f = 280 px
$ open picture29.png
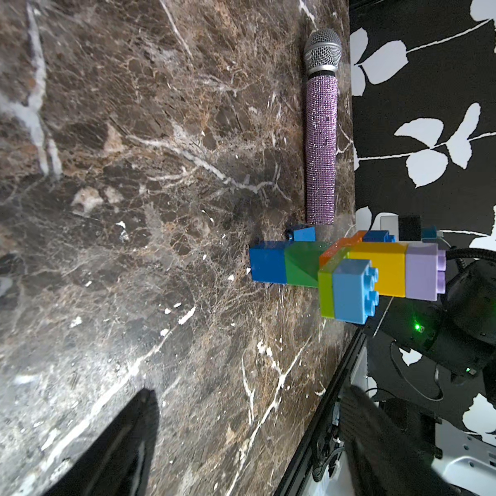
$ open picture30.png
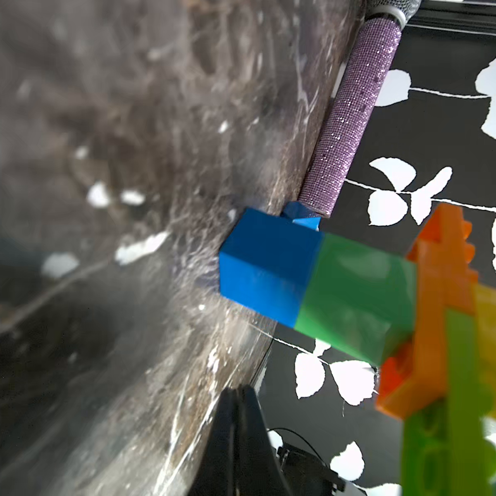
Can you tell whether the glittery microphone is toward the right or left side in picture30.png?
Right.
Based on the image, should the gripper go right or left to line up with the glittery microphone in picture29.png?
Right.
